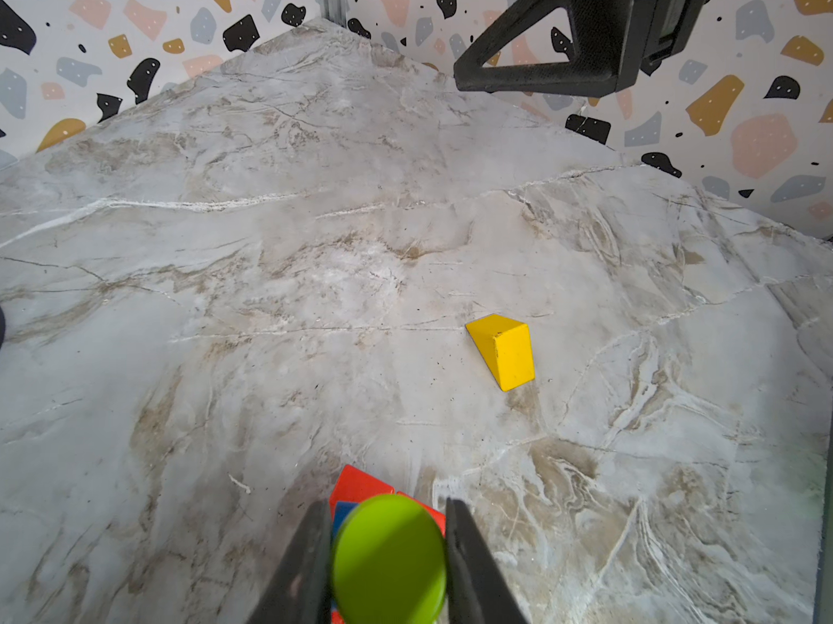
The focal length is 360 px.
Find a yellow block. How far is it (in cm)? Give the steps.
Pixel: (504, 350)
Opposite edges: (484, 360), (530, 335)
Apparent size = √((530 - 484)² + (360 - 335)²) = 52 px
True size ≈ 3.7 cm
Distance from the camera = focal length × true size / apparent size = 360 × 3.7 / 52 = 25.6 cm
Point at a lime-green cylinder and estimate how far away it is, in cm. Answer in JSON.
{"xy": [389, 561], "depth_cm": 7.7}
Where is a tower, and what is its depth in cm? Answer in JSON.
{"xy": [359, 485], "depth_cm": 18.8}
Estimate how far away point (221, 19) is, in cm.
48.3
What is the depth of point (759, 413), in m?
0.265
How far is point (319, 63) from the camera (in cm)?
48.5
